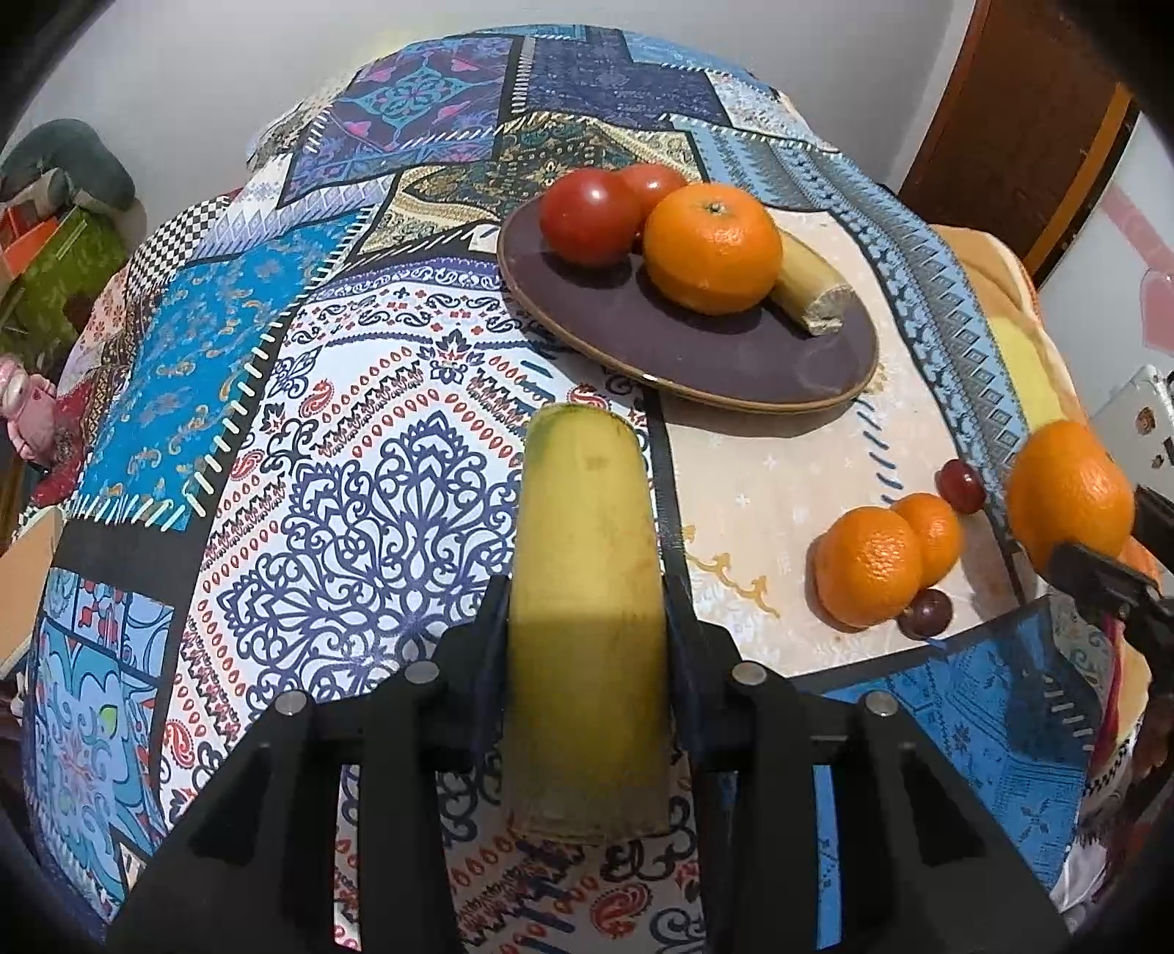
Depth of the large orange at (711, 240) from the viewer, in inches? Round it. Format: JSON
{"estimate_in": 6}
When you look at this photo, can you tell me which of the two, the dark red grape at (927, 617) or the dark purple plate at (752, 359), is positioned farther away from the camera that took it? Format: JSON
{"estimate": "dark purple plate"}
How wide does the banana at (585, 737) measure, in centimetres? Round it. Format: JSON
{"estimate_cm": 3}
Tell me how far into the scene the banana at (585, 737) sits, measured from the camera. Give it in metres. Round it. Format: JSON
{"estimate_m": 0.08}
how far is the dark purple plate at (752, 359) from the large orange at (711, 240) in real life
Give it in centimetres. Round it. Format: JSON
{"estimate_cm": 5}
